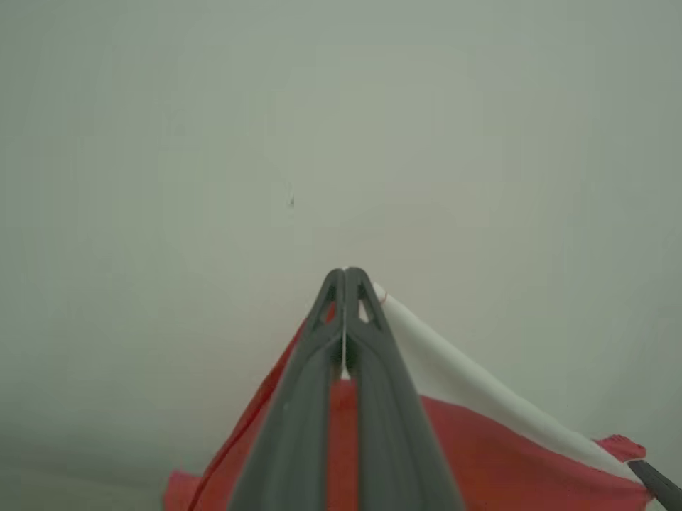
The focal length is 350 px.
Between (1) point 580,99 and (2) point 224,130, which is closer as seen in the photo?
(2) point 224,130

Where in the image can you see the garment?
[496,454]

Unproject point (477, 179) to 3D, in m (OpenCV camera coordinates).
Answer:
(0.183, -0.101, 0.467)

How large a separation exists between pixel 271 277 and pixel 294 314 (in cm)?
5.1

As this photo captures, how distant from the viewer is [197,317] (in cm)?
35.4

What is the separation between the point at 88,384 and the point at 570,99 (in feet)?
2.209

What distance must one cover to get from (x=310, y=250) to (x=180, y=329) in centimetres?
15.9

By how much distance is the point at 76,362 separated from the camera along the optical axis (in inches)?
12.76

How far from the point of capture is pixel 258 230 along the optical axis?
35.7cm

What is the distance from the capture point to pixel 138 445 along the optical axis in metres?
0.361

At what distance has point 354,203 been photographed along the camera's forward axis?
420 millimetres

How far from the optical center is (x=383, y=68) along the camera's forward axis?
0.401 m

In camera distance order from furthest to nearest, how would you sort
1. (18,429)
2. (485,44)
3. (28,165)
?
1. (485,44)
2. (18,429)
3. (28,165)

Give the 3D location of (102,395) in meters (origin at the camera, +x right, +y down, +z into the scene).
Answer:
(-0.244, 0.144, 0.338)

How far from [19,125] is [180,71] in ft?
0.452

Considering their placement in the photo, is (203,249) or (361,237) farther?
(361,237)

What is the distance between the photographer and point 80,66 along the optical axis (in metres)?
0.280

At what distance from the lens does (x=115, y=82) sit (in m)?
0.291
